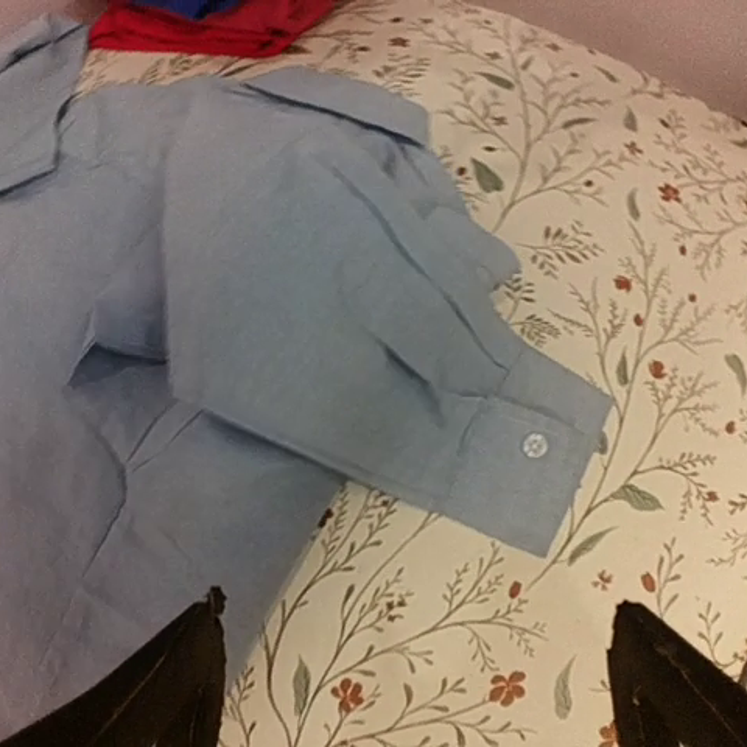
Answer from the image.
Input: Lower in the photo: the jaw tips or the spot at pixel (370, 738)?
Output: the spot at pixel (370, 738)
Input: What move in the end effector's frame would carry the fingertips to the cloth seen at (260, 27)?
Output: left by 12.3 centimeters, up by 17.9 centimeters, forward by 36.9 centimeters
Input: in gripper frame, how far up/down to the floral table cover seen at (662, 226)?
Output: up by 3.4 centimeters
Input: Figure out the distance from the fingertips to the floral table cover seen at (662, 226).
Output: ~31.7 centimeters
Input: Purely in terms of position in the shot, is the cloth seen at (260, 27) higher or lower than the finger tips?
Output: higher
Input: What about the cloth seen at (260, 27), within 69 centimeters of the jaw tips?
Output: yes
